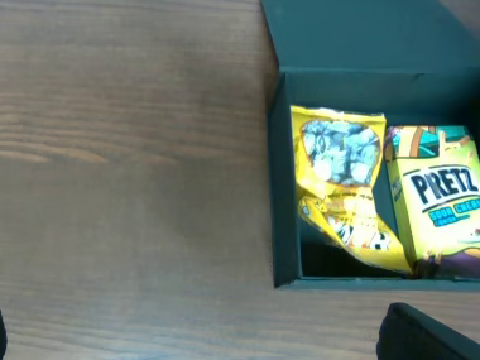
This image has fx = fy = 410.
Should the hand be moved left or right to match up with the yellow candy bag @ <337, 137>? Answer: Hmm, right.
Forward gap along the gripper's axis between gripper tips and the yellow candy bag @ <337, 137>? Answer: The yellow candy bag @ <337, 137> is 11.5 in ahead.
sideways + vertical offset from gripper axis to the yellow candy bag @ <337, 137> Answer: The alignment correction needed for the yellow candy bag @ <337, 137> in the gripper's own frame is 5.5 in right and 2.4 in down.
